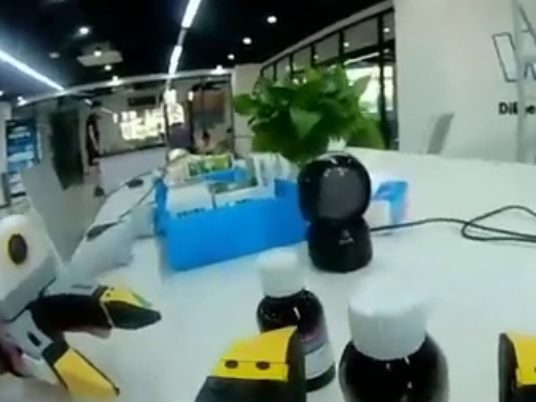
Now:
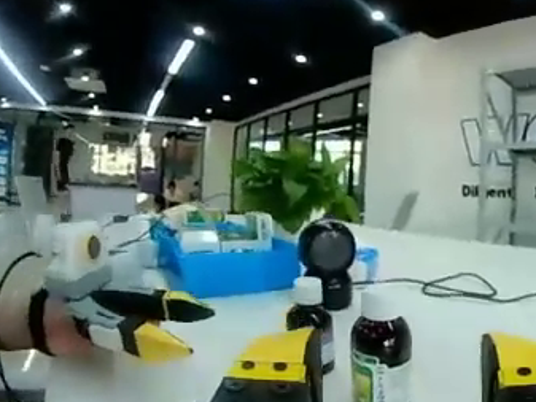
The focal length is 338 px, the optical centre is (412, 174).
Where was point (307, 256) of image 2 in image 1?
[310, 204]
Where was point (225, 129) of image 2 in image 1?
[250, 72]
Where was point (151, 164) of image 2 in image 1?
[181, 119]
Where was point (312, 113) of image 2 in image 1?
[337, 43]
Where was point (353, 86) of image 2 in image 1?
[377, 11]
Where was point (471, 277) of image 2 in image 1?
[521, 211]
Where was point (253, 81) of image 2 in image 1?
[272, 20]
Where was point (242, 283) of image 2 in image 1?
[239, 244]
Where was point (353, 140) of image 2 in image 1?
[383, 66]
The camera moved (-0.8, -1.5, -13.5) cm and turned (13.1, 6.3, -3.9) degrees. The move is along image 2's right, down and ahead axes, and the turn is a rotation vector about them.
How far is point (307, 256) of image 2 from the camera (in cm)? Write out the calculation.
Same point in image 1: (310, 204)
Lens distortion: too large to triangulate
Depth by eye: about 48.0 cm
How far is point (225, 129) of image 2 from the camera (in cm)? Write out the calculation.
Same point in image 1: (250, 72)
Lens distortion: too large to triangulate
Depth by eye: about 636.6 cm
